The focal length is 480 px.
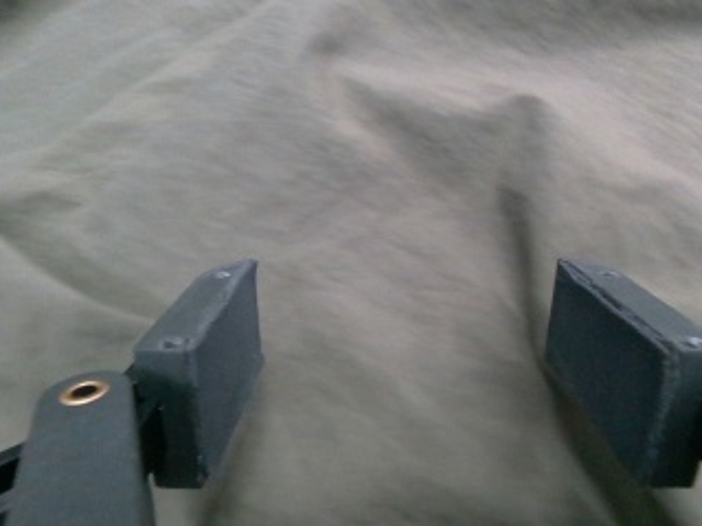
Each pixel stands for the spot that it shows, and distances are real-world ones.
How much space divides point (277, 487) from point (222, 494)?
1.8cm

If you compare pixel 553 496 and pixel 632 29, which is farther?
pixel 632 29

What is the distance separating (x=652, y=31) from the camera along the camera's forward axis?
6.55 inches

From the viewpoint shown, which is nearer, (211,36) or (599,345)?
(599,345)

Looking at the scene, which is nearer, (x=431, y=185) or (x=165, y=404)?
(x=165, y=404)

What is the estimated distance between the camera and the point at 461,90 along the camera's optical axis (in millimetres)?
157

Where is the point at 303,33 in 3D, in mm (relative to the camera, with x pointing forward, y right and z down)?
(179, -18, -86)

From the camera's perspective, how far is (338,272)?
5.06 inches

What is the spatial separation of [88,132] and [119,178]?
0.03 m

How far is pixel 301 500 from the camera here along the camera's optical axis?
102 mm

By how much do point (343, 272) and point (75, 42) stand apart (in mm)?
151

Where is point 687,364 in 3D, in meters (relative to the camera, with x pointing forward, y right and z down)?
(0.063, 0.045, 0.014)

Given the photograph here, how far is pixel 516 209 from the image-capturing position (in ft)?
0.44

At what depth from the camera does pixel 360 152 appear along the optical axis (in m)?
0.15

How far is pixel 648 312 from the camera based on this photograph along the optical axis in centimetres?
7.1

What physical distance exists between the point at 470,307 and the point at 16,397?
102 mm

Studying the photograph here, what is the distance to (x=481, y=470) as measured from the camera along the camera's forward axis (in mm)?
100
